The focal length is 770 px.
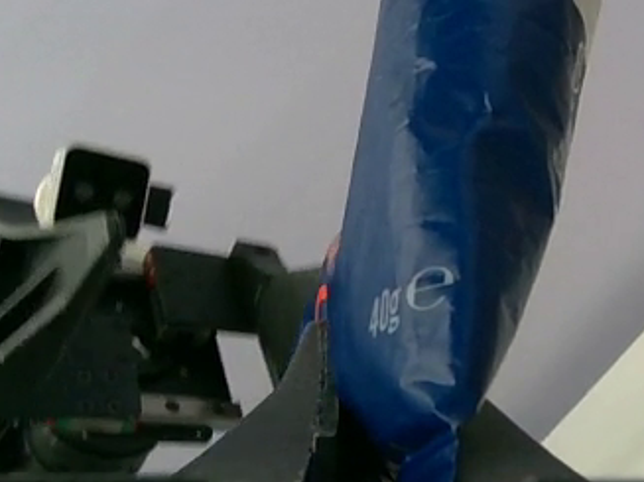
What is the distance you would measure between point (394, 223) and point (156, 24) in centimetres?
62.4

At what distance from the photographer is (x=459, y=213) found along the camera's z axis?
0.080 m

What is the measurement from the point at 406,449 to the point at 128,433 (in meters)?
0.226

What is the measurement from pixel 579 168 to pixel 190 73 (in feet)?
1.227

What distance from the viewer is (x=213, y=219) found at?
69.6 centimetres

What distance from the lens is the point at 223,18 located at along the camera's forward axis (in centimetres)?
66.9

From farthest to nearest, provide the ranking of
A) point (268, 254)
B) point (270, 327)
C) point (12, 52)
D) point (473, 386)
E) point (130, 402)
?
point (12, 52) > point (268, 254) > point (270, 327) > point (130, 402) > point (473, 386)

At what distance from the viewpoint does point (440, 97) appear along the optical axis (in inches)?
3.40

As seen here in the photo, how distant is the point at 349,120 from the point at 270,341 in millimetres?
401

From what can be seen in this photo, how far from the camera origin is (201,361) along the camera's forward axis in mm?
325

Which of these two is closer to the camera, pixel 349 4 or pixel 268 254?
pixel 268 254

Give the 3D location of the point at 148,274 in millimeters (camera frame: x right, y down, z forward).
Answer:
(-73, 14, 337)

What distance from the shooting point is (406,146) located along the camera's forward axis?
8.7cm

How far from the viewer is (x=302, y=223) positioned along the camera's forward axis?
0.705 m

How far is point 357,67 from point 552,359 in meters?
0.345

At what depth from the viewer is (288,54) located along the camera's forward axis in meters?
0.680

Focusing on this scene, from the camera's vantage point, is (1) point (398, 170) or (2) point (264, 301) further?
(2) point (264, 301)

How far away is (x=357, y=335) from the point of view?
9.1 cm

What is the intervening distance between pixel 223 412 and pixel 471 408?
245mm

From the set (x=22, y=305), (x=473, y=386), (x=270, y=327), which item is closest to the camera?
(x=473, y=386)

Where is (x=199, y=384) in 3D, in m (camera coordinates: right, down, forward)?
(-0.050, 0.059, 0.322)

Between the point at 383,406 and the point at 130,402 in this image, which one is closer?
the point at 383,406

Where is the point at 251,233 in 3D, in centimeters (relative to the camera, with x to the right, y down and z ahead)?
(-6.2, -0.7, 70.1)
